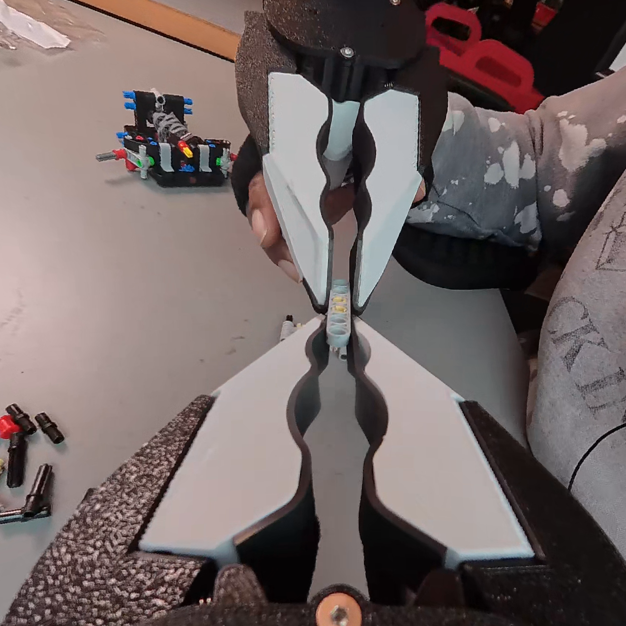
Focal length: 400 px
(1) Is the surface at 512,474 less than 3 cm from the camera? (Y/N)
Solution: N
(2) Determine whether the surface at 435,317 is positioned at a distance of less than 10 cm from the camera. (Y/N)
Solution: N
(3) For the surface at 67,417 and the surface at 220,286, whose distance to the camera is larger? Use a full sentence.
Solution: For the surface at 67,417 versus the surface at 220,286, the deeper object is the surface at 220,286.
